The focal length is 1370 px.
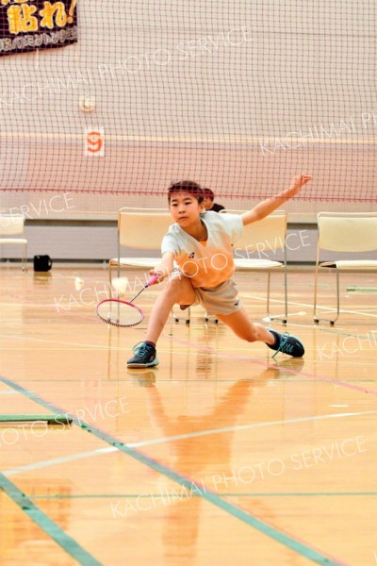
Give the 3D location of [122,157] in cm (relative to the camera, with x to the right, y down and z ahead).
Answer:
(-121, -230, 2498)

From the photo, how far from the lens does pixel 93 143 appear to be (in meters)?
24.8

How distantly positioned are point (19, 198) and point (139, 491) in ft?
70.5

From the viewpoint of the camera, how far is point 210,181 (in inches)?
966

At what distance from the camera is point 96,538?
3.75 metres

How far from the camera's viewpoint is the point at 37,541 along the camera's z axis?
12.1 ft

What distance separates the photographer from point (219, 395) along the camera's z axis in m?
7.09

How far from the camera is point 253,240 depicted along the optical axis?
12884 millimetres

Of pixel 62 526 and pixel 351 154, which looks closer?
pixel 62 526

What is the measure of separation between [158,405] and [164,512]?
2.56m

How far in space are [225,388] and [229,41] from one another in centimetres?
1761

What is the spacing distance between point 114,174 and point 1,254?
109 inches

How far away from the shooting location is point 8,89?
23.5 m

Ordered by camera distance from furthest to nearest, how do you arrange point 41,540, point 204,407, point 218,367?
point 218,367, point 204,407, point 41,540

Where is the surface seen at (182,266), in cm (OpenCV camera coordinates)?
(-4, -10, 868)

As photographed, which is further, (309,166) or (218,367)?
(309,166)

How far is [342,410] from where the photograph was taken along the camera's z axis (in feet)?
21.5

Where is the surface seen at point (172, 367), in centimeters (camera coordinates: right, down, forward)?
(-10, 53, 858)

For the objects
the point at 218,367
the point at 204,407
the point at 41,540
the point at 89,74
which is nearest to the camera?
the point at 41,540

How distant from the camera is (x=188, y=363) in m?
8.85

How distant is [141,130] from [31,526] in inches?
817

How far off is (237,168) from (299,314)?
11413mm

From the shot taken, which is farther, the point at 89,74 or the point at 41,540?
the point at 89,74
